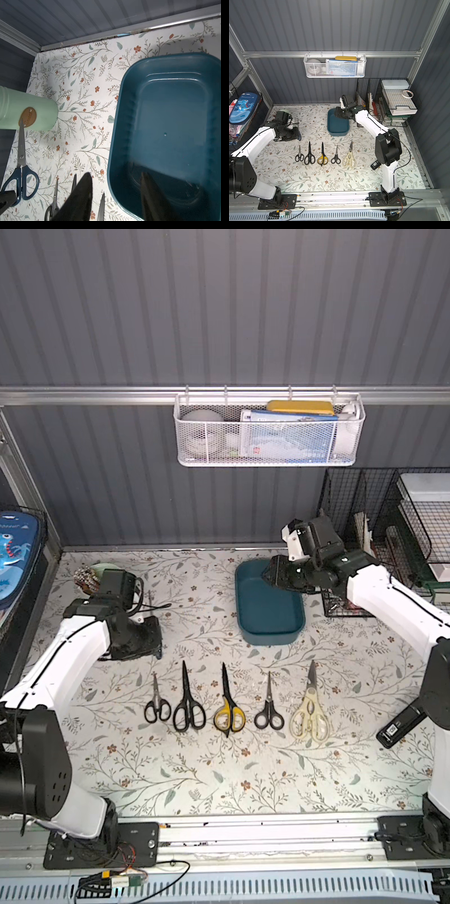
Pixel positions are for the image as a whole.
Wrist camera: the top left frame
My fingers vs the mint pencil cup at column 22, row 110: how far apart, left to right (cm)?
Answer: left 25.6 cm
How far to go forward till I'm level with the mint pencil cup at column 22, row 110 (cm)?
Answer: 22.8 cm
